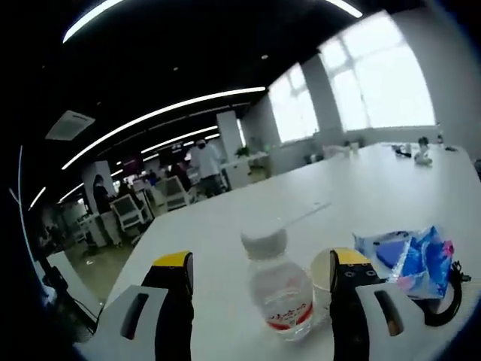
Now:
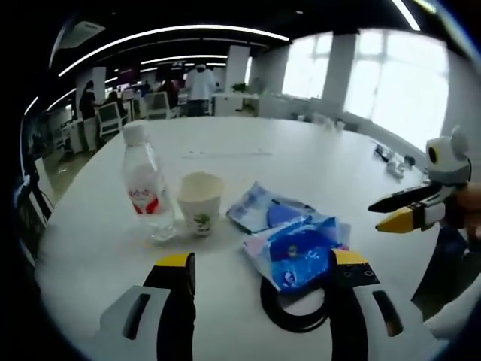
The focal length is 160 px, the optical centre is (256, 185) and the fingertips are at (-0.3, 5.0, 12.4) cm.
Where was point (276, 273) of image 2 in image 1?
[432, 290]
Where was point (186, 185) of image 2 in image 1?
[314, 269]
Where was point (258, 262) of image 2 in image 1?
[414, 294]
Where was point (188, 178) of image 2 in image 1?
[314, 262]
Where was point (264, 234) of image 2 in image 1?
[397, 273]
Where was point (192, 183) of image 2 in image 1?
[319, 265]
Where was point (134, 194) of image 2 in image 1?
[284, 315]
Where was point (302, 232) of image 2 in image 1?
[426, 251]
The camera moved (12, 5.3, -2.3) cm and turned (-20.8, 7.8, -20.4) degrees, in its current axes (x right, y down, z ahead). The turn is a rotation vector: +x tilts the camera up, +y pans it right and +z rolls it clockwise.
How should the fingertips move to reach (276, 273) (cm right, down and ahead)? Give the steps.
Same point in image 1: (432, 290)
Lens distortion: too large to triangulate
Depth by eye ≈ 15.8 cm
Right of the camera ≈ 2.2 cm
Down from the camera ≈ 9.7 cm
Offset = (right, down, depth) − fingertips = (2.2, 9.7, 15.8) − (-0.3, 5.0, 12.4) = (2.5, 4.7, 3.4) cm
Between the fingers? no
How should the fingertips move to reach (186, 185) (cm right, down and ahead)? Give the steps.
Same point in image 1: (314, 269)
Lens distortion: too large to triangulate
Depth by eye ≈ 22.4 cm
Right of the camera ≈ -10.6 cm
Down from the camera ≈ -0.1 cm
Offset = (right, down, depth) − fingertips = (-10.6, -0.1, 22.4) − (-0.3, 5.0, 12.4) = (-10.3, -5.1, 10.0) cm
Between the fingers? no
